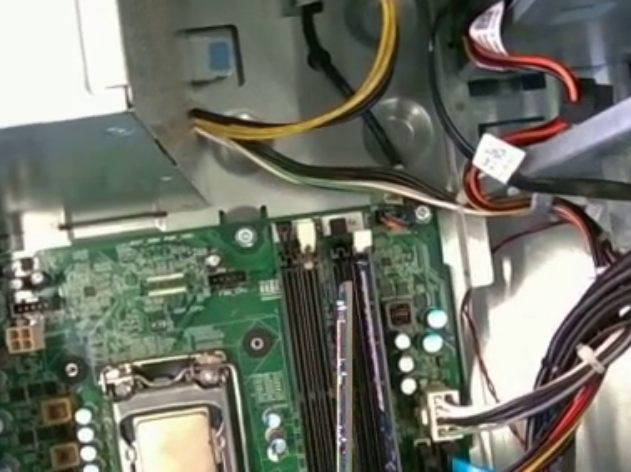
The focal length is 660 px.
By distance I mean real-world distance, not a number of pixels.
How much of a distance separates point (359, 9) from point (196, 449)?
19.7 centimetres

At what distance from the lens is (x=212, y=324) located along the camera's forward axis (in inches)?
10.50

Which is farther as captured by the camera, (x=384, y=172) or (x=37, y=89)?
(x=384, y=172)

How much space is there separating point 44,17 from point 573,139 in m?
0.130

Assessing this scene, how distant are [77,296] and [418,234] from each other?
5.54 inches

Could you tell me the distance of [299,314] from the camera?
264 millimetres

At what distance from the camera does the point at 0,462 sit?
25.0cm

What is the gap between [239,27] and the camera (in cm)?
28.9

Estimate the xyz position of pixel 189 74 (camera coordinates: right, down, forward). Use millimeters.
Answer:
(-53, -67, 283)

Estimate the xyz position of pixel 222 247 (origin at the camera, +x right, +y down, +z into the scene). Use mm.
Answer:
(-38, 5, 270)

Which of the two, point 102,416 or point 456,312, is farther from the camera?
point 456,312

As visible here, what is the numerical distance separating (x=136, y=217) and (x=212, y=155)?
1.63 inches

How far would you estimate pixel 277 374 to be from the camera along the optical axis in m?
0.267

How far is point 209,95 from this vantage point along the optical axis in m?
0.286

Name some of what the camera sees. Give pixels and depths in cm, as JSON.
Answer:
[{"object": "processor", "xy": [177, 457], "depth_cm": 25.5}, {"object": "motherboard", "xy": [194, 294], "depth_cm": 26.7}]

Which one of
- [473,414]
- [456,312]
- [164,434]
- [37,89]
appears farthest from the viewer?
[456,312]

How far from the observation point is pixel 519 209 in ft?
0.834

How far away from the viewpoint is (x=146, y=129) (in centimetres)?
14.6
